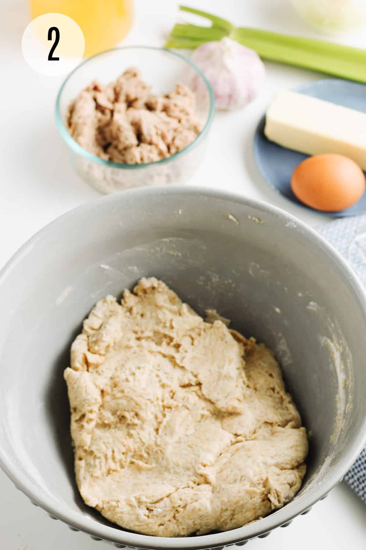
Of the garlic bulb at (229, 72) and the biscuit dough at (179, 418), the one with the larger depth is the garlic bulb.
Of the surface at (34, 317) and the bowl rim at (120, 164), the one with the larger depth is the bowl rim at (120, 164).
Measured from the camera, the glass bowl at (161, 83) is 68.6 cm away.
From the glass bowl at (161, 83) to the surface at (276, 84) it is 9.9 cm.
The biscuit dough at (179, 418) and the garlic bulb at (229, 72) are 29.9 cm apart.
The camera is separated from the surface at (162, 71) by 68.1 cm.
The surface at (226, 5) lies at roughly 73.8 cm from the camera.
